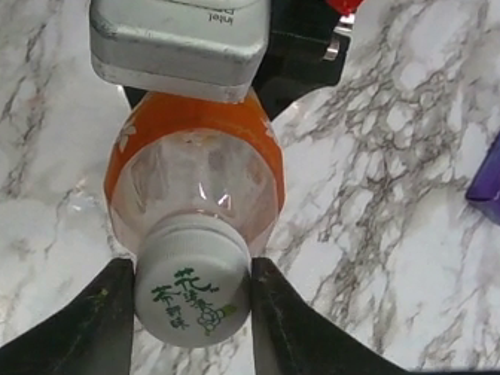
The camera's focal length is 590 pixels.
- jaw tip to the white cap distance: 8 millimetres
